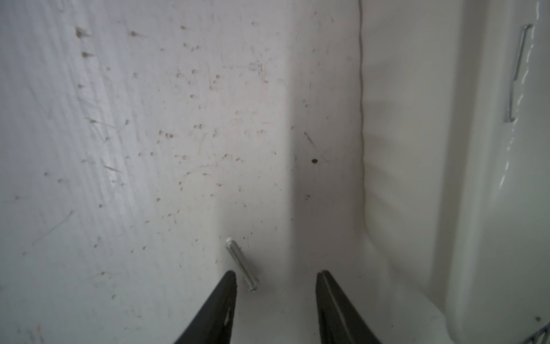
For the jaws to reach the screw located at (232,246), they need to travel 2.5cm left, 0.3cm up and 1.7cm forward.
